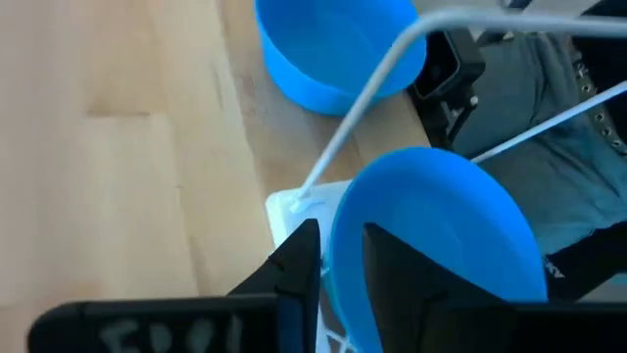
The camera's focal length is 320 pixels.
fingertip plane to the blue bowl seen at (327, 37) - 182 mm
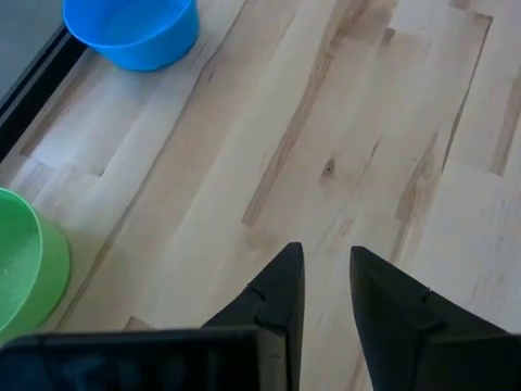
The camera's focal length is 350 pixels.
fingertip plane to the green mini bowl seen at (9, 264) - 146 mm
